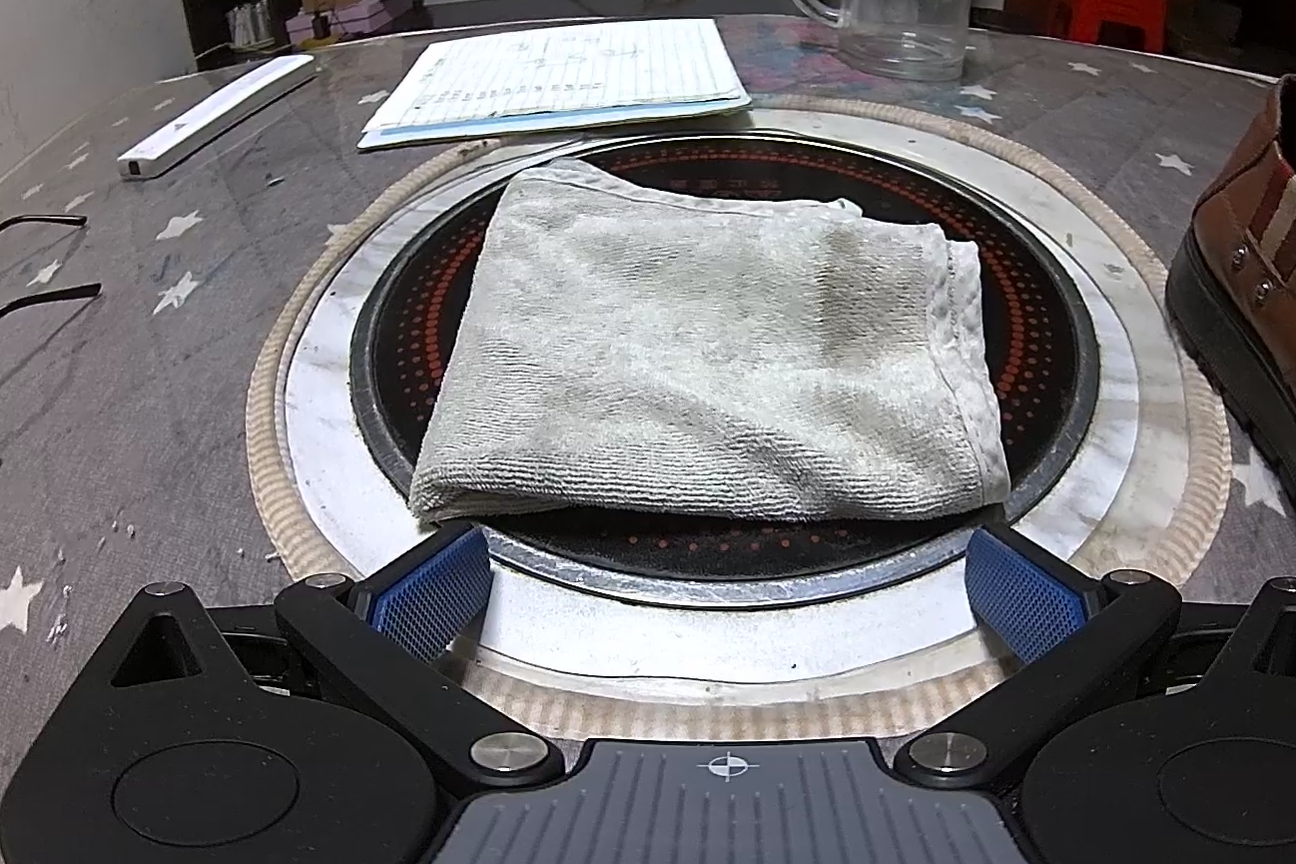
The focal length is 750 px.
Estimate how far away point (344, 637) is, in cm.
7.5
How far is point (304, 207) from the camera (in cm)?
26.9
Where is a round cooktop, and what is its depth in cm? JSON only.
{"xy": [1033, 317], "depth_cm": 21.7}
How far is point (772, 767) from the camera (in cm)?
6.1
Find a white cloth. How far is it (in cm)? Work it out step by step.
Location: (662, 353)
Edges: (457, 338), (983, 341)
Size in pixels = sqrt((983 - 457)^2 + (341 - 338)^2) = 526 px
Real size: about 13.8 cm
Distance = focal length * real size / size in pixels = 750 * 13.8 / 526 = 19.7 cm
